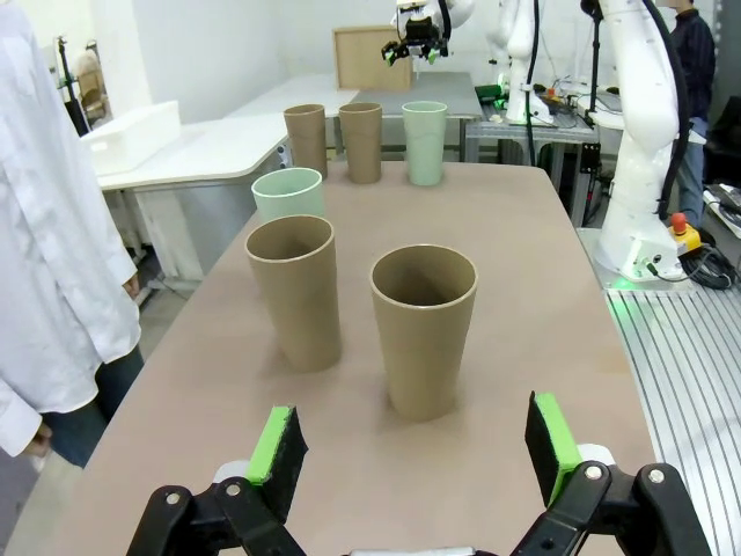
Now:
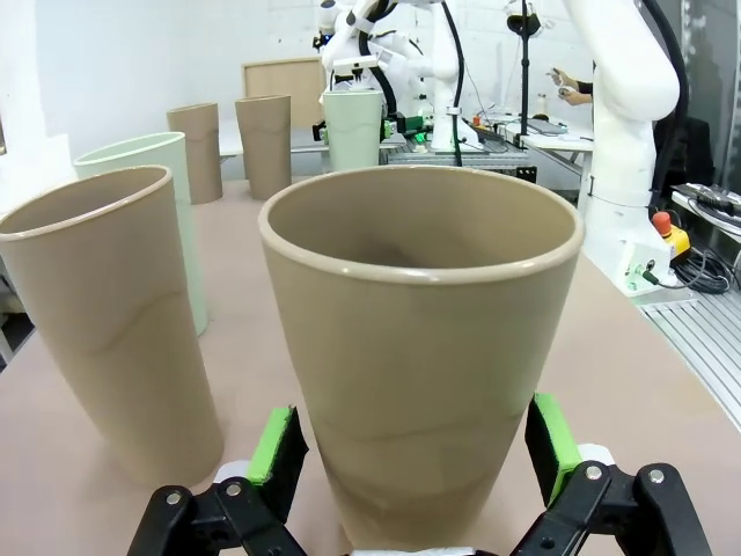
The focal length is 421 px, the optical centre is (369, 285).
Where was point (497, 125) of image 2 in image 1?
[570, 97]
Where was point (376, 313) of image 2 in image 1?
[409, 307]
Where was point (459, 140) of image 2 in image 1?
[530, 114]
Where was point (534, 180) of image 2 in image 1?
[595, 158]
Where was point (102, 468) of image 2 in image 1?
[272, 362]
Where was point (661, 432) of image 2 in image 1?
[579, 376]
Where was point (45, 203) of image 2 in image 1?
[262, 232]
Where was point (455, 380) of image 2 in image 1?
[430, 325]
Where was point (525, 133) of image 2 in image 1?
[593, 110]
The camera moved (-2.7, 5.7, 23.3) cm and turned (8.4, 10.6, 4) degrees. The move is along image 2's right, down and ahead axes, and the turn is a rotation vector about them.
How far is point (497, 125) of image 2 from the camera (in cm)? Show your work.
Same point in image 1: (570, 97)
Lens distortion: too large to triangulate
Depth by eye ≈ 206.3 cm
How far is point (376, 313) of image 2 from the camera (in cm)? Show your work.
Same point in image 1: (409, 307)
Lens distortion: small
With the camera's turn undone = (409, 307) rotated by (-8.4, -10.6, -4) degrees = (334, 370)
Parallax in y = 370 - 313 = 57 px
Pixels from centre = 370 - 285 = 85 px
Depth = (focal length * move down - pixels from centre * move ahead) / parallax = (421 * 5.7 - 85 * 23.3) / 57 = (2399.7 - 1980.5) / 57 = 419.2 / 57 = 7.4 cm
